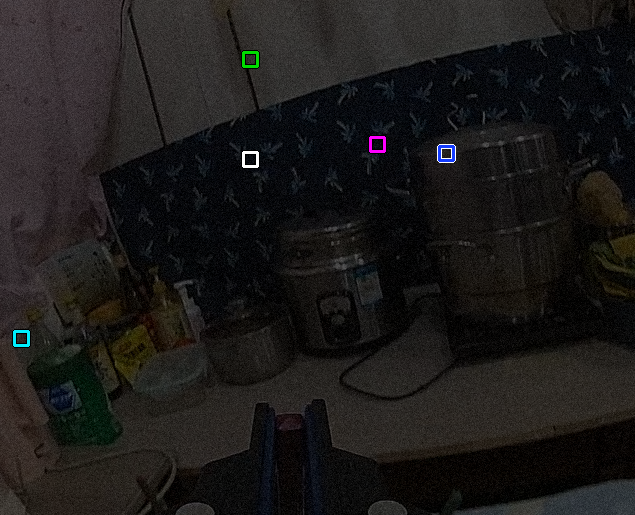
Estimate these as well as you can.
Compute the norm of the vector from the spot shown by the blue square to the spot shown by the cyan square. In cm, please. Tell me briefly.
~93.5 cm
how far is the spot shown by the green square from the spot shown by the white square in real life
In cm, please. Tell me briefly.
It comes to 29.0 cm.
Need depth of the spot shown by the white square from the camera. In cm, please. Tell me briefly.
Maybe 117.2 cm.
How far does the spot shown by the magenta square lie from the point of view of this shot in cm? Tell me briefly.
Close to 110.2 cm.
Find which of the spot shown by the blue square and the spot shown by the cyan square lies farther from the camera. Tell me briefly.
The farther one is the spot shown by the cyan square.
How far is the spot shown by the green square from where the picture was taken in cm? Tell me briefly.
Close to 121.5 cm.
